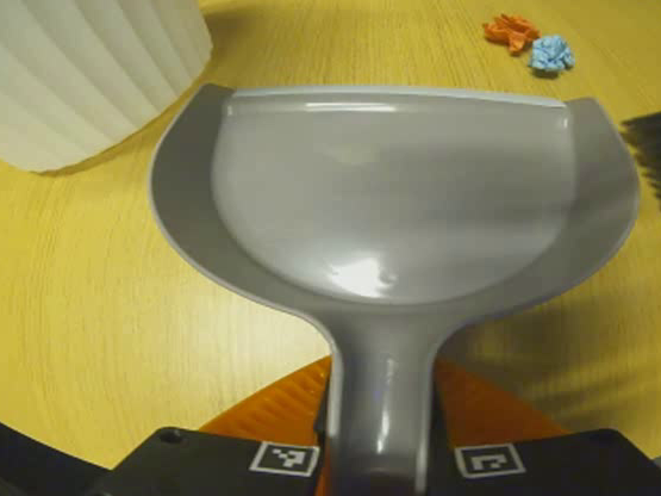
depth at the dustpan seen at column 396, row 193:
0.188 metres.
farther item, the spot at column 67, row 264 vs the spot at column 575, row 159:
The spot at column 67, row 264.
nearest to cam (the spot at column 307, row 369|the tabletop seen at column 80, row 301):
The spot at column 307, row 369.
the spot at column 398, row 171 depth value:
0.191 metres.
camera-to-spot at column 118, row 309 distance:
0.183 metres.
